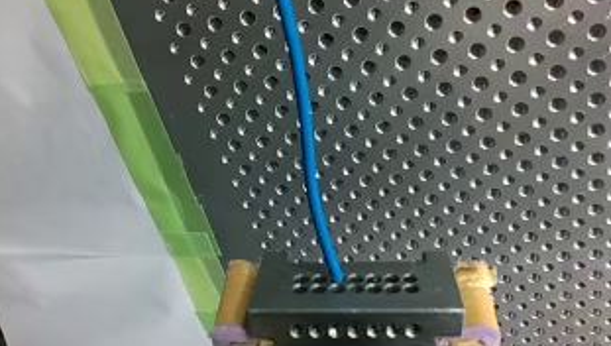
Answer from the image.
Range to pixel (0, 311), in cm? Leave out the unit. 61.4
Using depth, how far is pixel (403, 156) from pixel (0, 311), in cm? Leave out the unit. 46.5
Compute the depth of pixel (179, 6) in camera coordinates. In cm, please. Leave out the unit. 34.0
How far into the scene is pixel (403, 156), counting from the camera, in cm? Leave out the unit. 36.9
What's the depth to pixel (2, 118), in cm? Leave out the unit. 43.3
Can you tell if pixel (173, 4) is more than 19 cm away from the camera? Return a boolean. true
